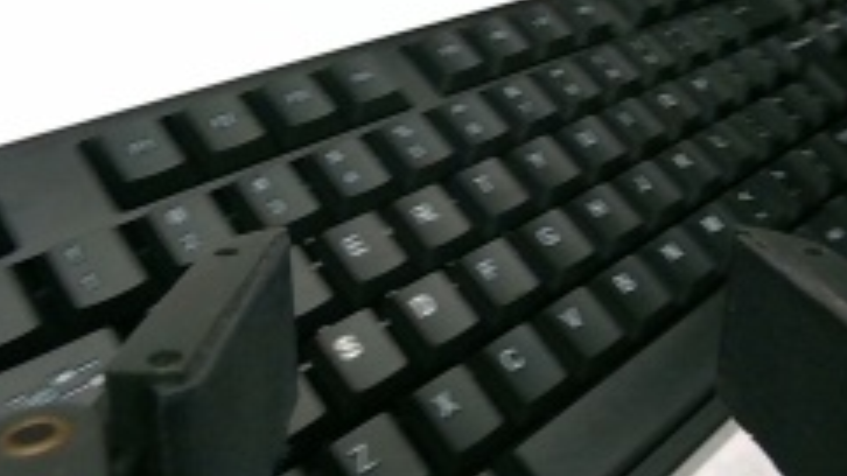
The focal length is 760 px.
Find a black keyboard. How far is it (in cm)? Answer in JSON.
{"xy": [516, 162], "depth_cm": 18.9}
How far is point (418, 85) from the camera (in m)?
0.198
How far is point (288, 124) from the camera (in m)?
0.170
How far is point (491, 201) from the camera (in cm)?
17.7
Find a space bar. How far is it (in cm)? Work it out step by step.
Location: (593, 442)
Endpoints: (604, 381), (652, 441)
Apparent size = √((652 − 604)² + (441 − 381)²) = 77 px
Actual size ≈ 1.5 cm
Distance = focal length × actual size ÷ apparent size = 760 × 1.5 ÷ 77 = 14.8 cm
